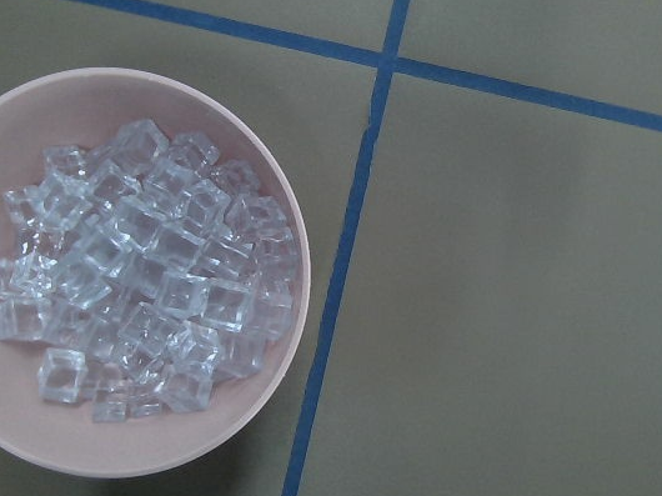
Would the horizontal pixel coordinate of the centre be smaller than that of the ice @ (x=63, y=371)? No.
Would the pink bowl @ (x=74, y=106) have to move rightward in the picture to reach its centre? Yes.
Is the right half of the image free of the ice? Yes.
